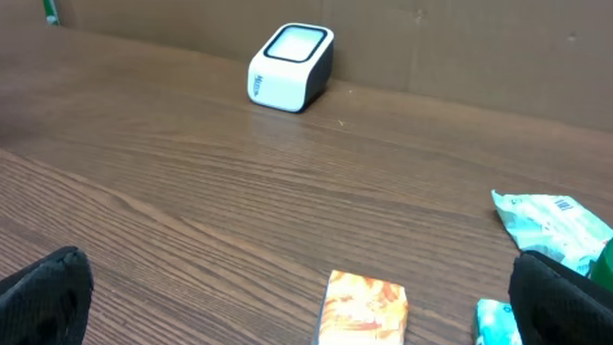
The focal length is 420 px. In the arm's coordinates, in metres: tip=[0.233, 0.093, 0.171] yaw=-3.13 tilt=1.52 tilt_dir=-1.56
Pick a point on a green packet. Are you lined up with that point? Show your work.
Green packet: at (488, 332)
Going straight down, the gripper lands: below the picture
Gap right in the picture ≈ 0.113 m
Gap up in the picture ≈ 0.099 m
Picture right, in the arm's axes = (cos(yaw), sin(yaw)) = (cos(-3.13), sin(-3.13)) = (-1.000, -0.012)
Picture up, in the arm's axes = (-sin(yaw), cos(yaw)) = (0.012, -1.000)
Move = gap right · picture right + gap up · picture up = 0.113 · (-1.000, -0.012) + 0.099 · (0.012, -1.000) = (-0.112, -0.100) m
Goal = tip + move = (0.233, 0.093) + (-0.112, -0.100) = (0.121, -0.007) m
Length of the move = √((-0.112)² + (-0.100)²) = 0.150 m
Lined up (within 0.02 m)? 0.150 ≥ 0.02, so no
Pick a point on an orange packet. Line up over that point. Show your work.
Orange packet: at (364, 304)
Going straight down, the gripper lands: below the picture
Gap right in the picture ≈ 0.038 m
Gap up in the picture ≈ 0.115 m
Picture right, in the arm's axes = (cos(yaw), sin(yaw)) = (cos(-3.13), sin(-3.13)) = (-1.000, -0.012)
Picture up, in the arm's axes = (-sin(yaw), cos(yaw)) = (0.012, -1.000)
Move = gap right · picture right + gap up · picture up = 0.038 · (-1.000, -0.012) + 0.115 · (0.012, -1.000) = (-0.037, -0.115) m
Goal = tip + move = (0.233, 0.093) + (-0.037, -0.115) = (0.196, -0.022) m
Length of the move = √((-0.037)² + (-0.115)²) = 0.121 m
Lined up to begin with (within 0.02 m)? 0.121 ≥ 0.02, so no
